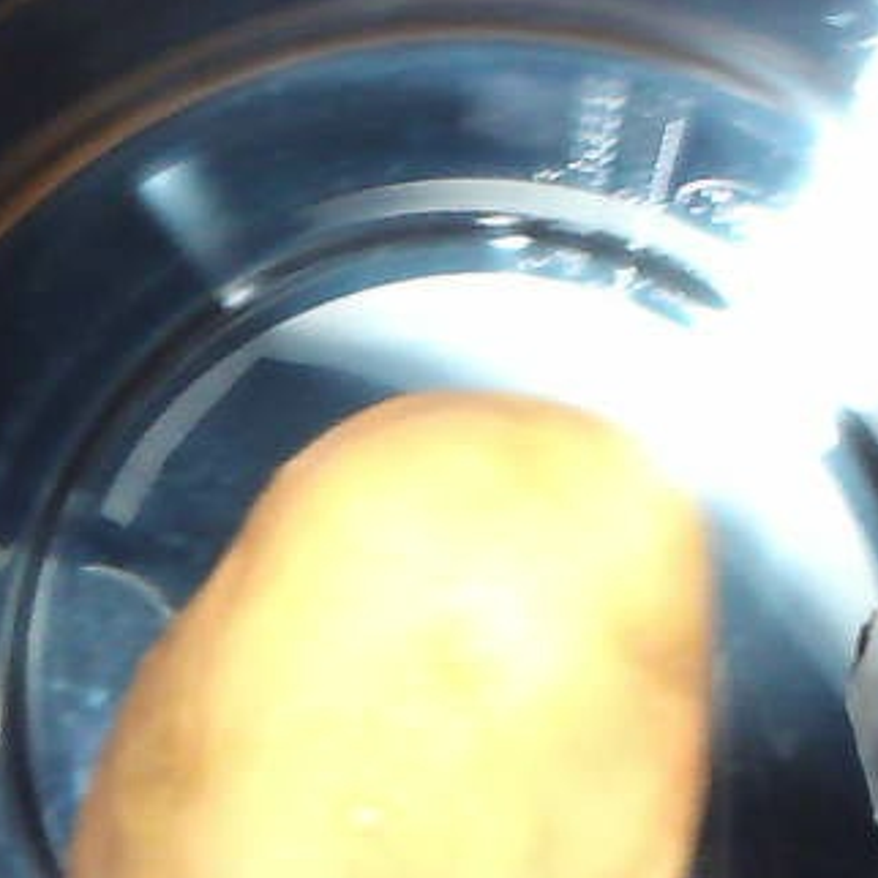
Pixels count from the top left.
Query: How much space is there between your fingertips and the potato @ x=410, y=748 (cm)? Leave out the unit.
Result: 2.7
